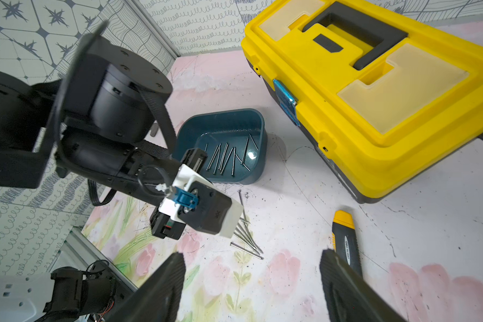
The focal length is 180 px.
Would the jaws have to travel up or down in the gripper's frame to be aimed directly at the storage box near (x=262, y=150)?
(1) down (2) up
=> 1
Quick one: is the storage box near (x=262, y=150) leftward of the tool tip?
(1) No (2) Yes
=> 1
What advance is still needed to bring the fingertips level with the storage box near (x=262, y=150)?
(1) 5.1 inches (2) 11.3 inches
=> 2
